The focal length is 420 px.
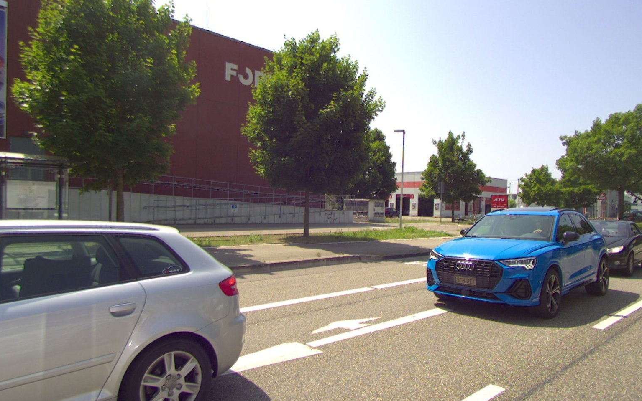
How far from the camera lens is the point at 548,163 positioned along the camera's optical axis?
56.4 metres

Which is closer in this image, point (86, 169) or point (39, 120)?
point (39, 120)

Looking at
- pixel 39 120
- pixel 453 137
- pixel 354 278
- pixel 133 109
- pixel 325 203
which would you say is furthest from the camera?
pixel 453 137

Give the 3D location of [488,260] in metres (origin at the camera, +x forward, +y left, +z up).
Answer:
(6.06, -2.43, -0.84)

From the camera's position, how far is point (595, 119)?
37.7 meters

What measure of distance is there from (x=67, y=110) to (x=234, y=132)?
60.6 feet

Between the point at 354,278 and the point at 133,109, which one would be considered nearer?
the point at 354,278

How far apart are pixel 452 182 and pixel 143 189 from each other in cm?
2899

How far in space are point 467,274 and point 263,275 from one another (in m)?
5.04

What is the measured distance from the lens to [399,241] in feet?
58.1

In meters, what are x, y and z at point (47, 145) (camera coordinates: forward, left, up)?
(10.96, 7.31, 1.43)

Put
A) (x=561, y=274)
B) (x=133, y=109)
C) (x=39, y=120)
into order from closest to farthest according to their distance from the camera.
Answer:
(x=561, y=274) → (x=39, y=120) → (x=133, y=109)

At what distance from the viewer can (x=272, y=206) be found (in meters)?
28.5

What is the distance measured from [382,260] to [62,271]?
35.0 ft

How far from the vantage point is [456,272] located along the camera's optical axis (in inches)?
248

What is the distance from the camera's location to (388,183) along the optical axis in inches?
1647

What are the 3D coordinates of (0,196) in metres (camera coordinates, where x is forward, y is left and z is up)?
(10.82, 8.53, 0.11)

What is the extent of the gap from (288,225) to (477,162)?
902 inches

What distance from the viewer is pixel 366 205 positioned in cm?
3348

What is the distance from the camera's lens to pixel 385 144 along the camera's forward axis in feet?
143

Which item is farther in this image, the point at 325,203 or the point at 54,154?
the point at 325,203

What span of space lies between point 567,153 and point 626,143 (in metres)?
6.98

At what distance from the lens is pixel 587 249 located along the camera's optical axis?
713 cm
